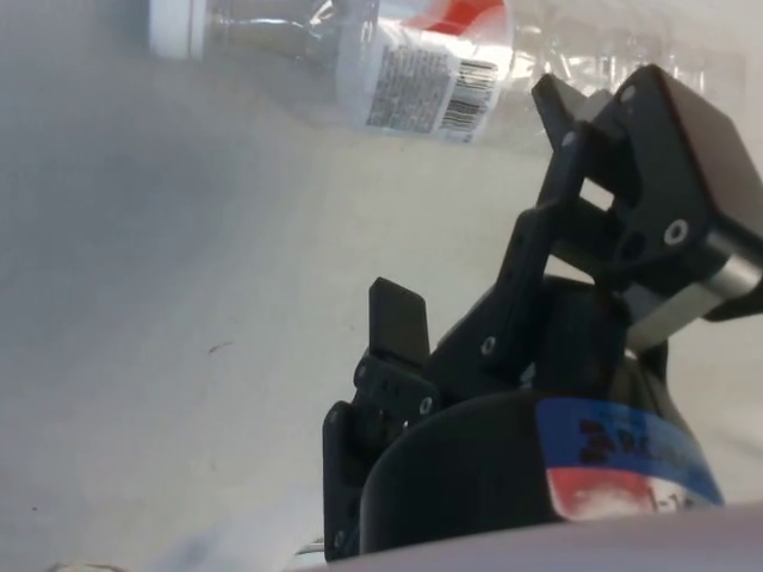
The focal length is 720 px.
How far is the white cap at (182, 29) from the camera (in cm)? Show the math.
Actual size ≈ 1.8 cm
Edges: (149, 29), (205, 29)
Size in the image = 205 - 149 = 56 px
Distance from the camera = focal length * actual size / size in the image = 720 * 1.8 / 56 = 23.1 cm
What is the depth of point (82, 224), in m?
0.351
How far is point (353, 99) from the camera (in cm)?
25.8
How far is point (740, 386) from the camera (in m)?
0.554
